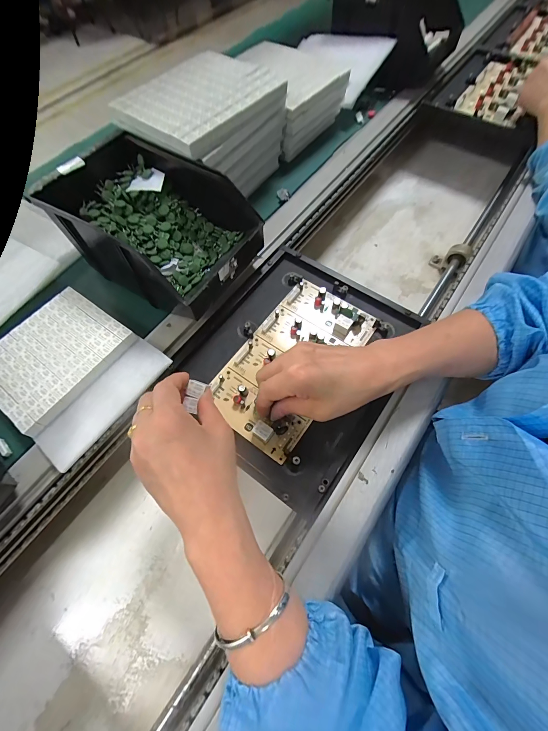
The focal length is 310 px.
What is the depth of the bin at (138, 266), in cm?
40.7
